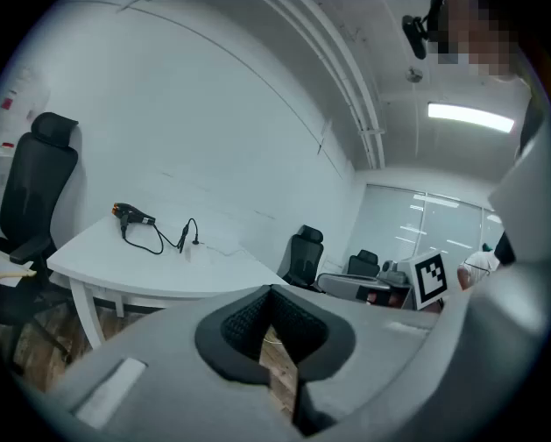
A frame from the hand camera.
What's the depth to the spot at [289, 170], in m?
Answer: 1.30
Find the distance between the spot at [243, 150] and the camera. In m, please.
Answer: 0.94
Distance from camera to the spot at [338, 158]: does it exceed 4 meters? Answer yes or no.
Answer: no
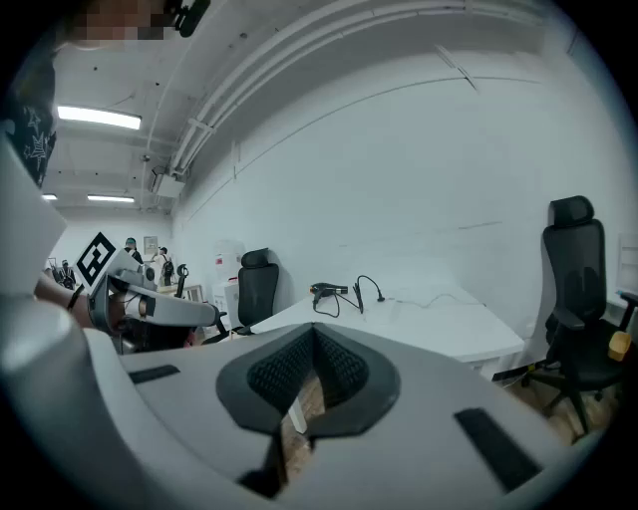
What's the depth to the spot at [209, 231], in m?
Answer: 2.03
Find the distance between the spot at [226, 188] and the camera. In m, please.
Answer: 1.74
Distance from camera to the spot at [189, 314]: does it exceed 0.2 meters? Answer yes or no.
Answer: no
